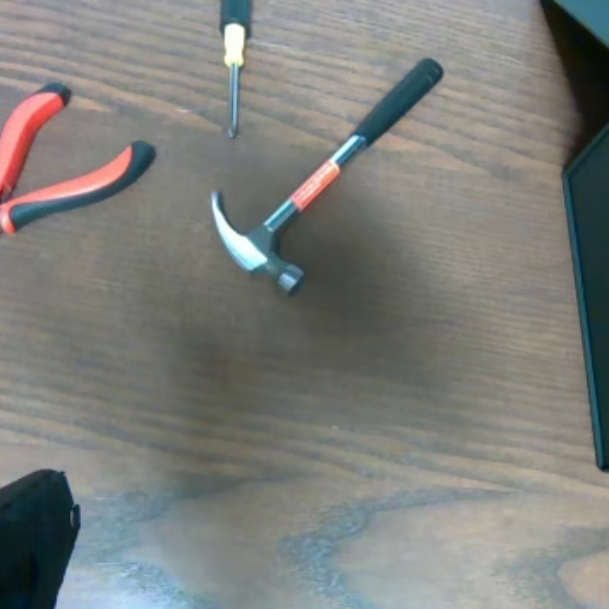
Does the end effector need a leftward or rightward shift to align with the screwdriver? left
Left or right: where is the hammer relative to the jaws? left
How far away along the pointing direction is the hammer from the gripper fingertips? roughly 19.7 cm
